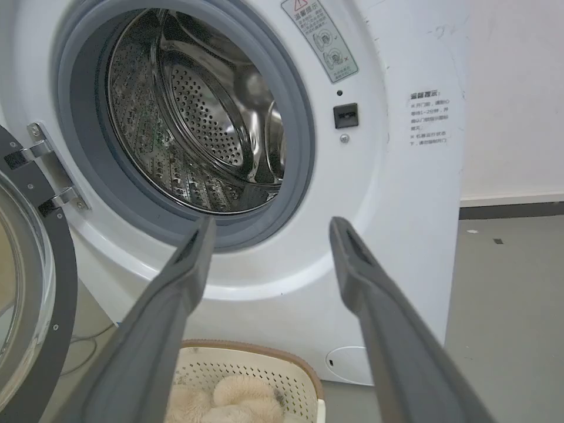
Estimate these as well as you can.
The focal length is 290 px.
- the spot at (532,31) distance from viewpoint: 575 mm
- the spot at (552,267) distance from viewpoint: 651 mm
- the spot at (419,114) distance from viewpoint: 246 mm
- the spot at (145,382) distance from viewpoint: 57 mm
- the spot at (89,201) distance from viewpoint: 429 mm
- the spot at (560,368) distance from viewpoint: 479 mm
